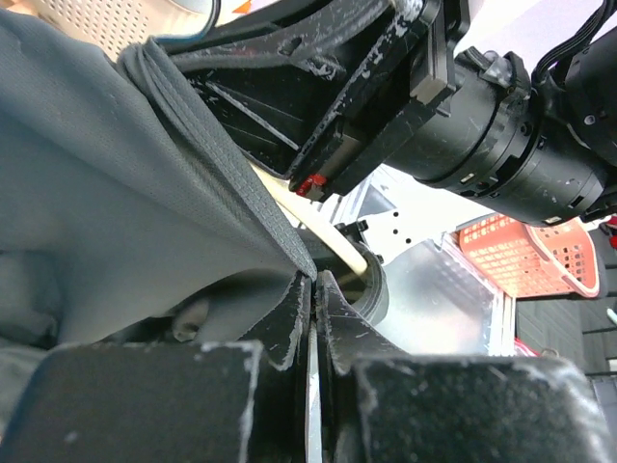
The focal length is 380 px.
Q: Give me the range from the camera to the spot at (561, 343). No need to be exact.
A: 103 in.
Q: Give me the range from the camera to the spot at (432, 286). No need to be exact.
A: 30 in.
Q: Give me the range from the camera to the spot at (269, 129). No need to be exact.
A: 6 in.
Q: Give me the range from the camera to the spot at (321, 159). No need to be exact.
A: 6 in.
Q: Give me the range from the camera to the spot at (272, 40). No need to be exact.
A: 5 in.
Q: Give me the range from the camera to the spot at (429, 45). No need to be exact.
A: 4 in.
